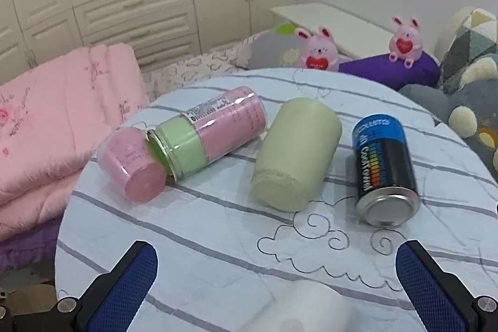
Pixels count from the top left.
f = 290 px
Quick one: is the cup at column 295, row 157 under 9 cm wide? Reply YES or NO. YES
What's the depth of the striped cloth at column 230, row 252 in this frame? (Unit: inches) Around 10.2 in.
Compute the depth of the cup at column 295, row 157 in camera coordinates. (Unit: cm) I'd estimate 26.5 cm.
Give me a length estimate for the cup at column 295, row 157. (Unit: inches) My estimate is 4.7 in.
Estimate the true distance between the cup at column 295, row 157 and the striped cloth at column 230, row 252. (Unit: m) Estimated: 0.107 m.
